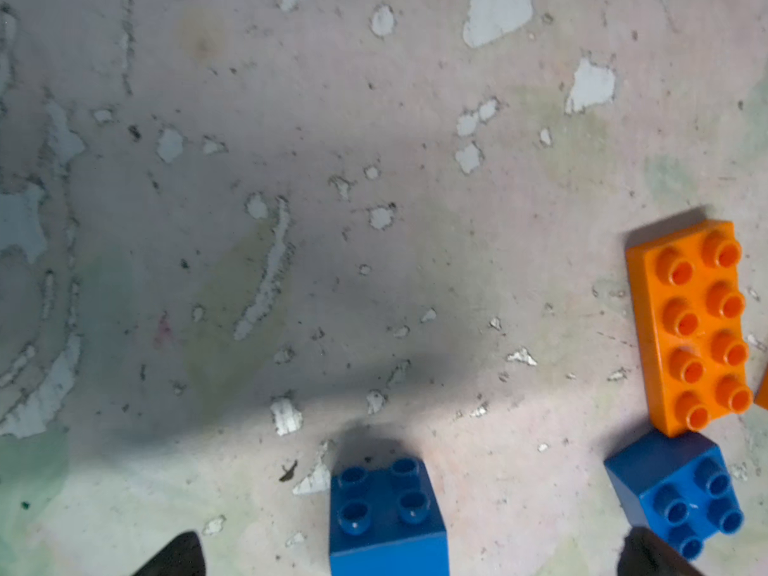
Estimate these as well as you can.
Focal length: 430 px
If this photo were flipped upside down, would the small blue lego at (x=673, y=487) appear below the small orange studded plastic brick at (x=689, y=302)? no
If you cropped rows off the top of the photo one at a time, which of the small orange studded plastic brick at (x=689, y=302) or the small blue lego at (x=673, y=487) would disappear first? the small orange studded plastic brick
